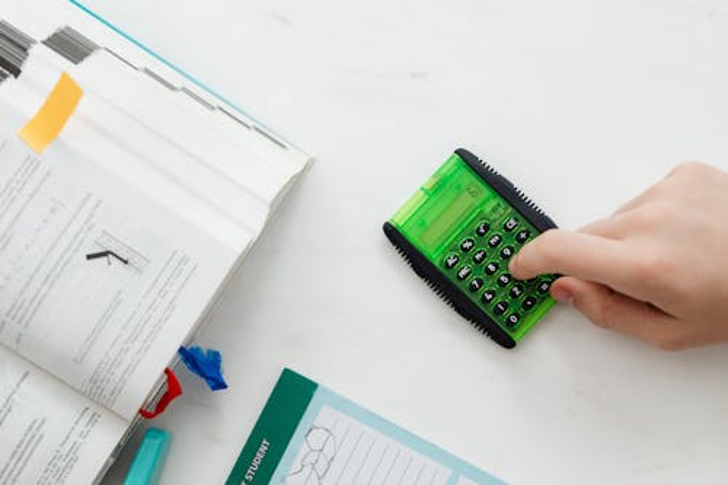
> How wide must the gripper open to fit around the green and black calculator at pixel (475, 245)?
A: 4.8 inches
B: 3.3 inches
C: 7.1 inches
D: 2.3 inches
B
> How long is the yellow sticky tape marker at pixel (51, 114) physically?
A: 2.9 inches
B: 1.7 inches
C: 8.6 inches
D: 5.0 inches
B
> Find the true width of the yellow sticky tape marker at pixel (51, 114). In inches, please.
0.6 inches
